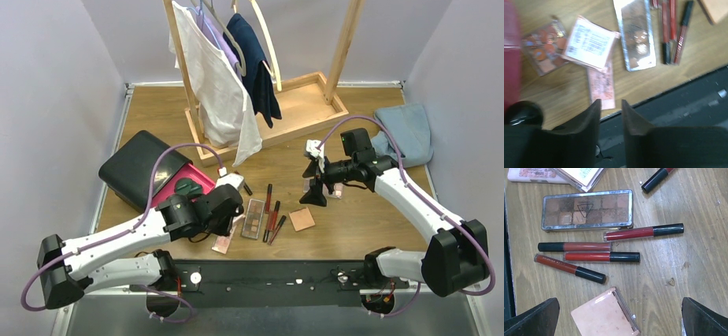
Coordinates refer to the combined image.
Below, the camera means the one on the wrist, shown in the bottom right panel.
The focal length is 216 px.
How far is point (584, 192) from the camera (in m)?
0.301
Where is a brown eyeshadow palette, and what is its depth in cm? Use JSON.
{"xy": [587, 209], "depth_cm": 29.7}
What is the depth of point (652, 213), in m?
0.290
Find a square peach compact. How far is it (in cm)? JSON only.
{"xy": [605, 322], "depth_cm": 26.7}
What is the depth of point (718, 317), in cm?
10.3
